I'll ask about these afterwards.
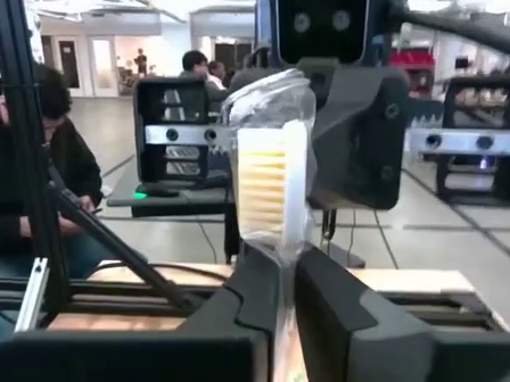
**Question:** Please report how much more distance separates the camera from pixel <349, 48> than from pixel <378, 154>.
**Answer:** 30 mm

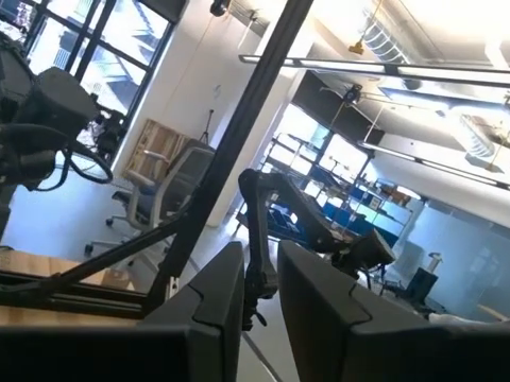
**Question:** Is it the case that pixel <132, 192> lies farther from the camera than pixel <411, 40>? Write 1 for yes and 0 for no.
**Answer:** 0

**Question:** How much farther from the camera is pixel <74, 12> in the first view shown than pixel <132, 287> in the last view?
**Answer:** 3762 mm

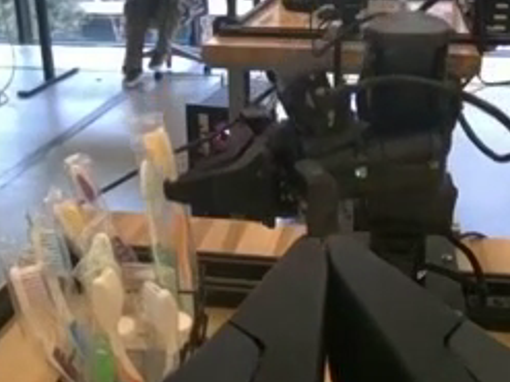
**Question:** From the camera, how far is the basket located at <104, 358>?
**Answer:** 390 mm

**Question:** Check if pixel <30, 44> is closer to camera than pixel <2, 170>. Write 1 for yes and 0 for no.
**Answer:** 0

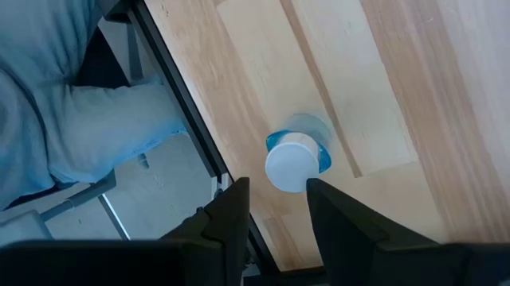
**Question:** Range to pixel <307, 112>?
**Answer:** 187 mm

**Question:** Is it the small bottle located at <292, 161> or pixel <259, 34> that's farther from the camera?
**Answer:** Pixel <259, 34>

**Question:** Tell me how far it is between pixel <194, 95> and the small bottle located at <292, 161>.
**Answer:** 127 mm

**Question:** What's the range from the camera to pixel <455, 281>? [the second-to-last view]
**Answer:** 628 mm

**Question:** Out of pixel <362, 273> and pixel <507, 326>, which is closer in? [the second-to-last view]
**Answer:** Pixel <362, 273>

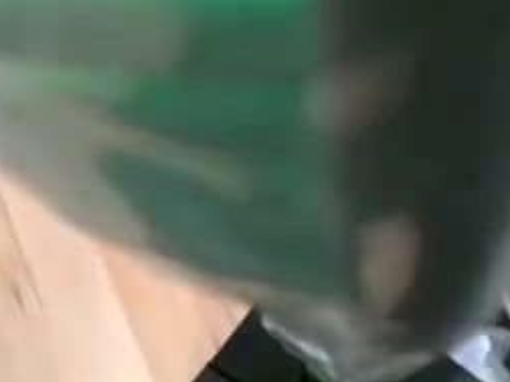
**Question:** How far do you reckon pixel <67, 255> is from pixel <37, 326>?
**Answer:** 47 mm

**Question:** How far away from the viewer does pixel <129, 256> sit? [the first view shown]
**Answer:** 597 mm

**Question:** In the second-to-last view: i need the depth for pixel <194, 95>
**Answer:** 216 mm

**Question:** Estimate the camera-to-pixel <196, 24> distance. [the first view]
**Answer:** 4627 mm

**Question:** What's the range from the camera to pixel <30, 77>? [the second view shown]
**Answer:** 479 mm

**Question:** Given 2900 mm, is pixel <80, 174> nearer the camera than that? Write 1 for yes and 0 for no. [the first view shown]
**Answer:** 1

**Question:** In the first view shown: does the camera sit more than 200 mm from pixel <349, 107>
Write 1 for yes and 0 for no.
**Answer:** 0

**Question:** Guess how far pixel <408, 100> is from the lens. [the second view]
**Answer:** 4067 mm

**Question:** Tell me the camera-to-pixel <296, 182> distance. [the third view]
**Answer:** 467 mm

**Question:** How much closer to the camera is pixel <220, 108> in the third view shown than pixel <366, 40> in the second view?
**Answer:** 816 mm

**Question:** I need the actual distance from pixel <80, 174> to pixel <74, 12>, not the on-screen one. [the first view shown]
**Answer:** 4194 mm

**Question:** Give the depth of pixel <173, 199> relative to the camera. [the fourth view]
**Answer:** 1039 mm

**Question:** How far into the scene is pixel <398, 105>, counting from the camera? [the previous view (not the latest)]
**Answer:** 165 mm

